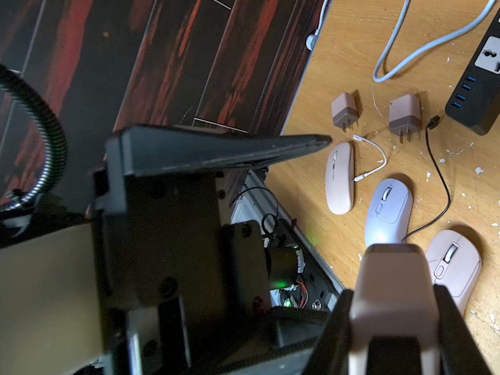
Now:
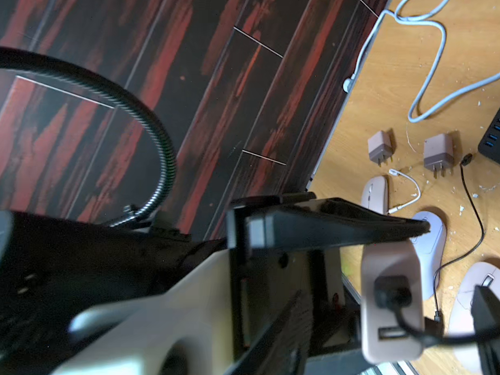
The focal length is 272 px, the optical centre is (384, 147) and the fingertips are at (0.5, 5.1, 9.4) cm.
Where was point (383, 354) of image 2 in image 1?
out of view
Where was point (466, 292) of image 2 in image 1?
[432, 261]
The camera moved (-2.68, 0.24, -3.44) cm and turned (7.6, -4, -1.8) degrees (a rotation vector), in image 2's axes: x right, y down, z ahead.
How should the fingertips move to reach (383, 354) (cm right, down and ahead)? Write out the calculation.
In image 1: out of view, so can't triangulate
Depth by eye ≈ 10.6 cm
Right of the camera ≈ 0.0 cm
Down from the camera ≈ 7.5 cm
From the fingertips = (right, down, depth) - fingertips = (0.0, 7.5, 10.6) - (0.5, 5.1, 9.4) = (-0.5, 2.4, 1.2) cm
Between the fingers? no
